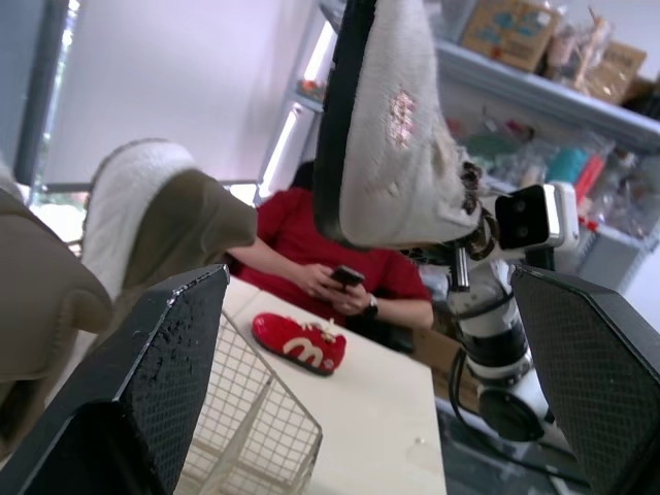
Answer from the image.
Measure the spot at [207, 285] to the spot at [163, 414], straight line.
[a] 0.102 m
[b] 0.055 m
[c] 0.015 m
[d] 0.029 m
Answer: [d] 0.029 m
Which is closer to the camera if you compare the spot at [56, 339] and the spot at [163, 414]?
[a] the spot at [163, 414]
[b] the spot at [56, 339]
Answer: [a] the spot at [163, 414]
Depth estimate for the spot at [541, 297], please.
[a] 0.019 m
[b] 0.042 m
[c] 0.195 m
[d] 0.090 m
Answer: [d] 0.090 m
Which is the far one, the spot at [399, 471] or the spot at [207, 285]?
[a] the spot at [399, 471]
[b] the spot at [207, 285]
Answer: [a] the spot at [399, 471]
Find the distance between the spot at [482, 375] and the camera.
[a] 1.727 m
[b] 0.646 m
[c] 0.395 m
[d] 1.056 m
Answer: [c] 0.395 m
